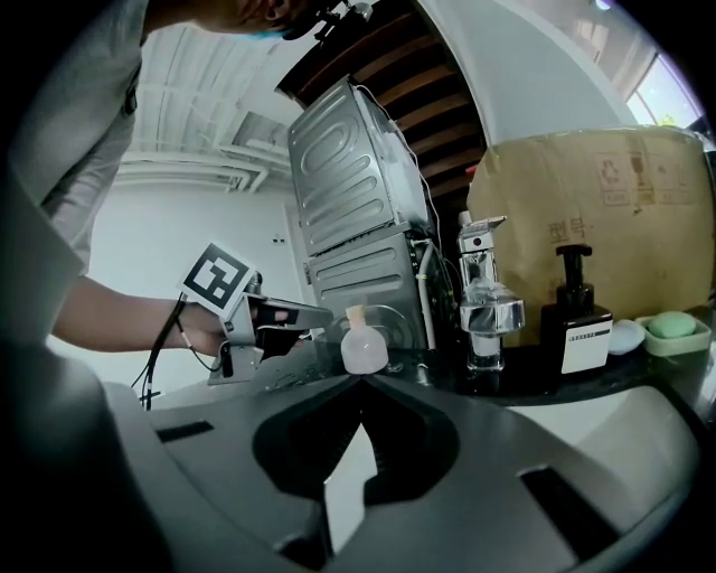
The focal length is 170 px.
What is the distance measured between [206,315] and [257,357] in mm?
76

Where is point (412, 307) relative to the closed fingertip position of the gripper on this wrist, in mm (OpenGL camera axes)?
(188, 0, -440)

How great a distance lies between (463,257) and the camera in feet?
0.563

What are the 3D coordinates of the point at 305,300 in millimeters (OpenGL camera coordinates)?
(-771, -133, -2419)

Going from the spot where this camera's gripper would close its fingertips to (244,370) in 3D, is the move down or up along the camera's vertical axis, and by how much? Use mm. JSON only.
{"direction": "down", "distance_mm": 39}

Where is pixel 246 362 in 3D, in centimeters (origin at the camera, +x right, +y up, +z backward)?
(-12.8, -8.1, -16.5)

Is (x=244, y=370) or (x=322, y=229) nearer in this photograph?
(x=244, y=370)

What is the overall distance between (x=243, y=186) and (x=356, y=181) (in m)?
2.111

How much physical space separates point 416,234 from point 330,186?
43.4 centimetres

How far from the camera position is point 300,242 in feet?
7.904

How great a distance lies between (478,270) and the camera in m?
0.163

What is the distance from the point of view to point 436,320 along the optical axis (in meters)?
0.533

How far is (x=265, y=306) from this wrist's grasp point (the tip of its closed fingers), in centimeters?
13.0

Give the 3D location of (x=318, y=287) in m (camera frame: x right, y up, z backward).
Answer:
(-0.193, 0.021, -0.802)

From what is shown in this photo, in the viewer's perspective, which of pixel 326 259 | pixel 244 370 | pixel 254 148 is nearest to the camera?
pixel 244 370

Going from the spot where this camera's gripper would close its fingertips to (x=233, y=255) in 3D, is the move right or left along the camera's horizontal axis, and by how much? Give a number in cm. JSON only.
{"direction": "left", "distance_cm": 12.2}

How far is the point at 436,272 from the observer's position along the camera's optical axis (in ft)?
1.877

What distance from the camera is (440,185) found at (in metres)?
1.460

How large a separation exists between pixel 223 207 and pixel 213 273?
234.5cm

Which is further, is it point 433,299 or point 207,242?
point 433,299

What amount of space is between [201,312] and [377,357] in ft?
0.797

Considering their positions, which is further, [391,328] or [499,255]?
[391,328]

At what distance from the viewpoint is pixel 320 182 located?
687mm

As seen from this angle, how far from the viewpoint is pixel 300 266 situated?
238.8cm

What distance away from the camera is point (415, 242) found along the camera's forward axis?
0.518m

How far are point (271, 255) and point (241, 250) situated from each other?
1.301 ft

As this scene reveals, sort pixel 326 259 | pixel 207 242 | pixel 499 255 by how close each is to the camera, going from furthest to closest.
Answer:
pixel 326 259 > pixel 499 255 > pixel 207 242
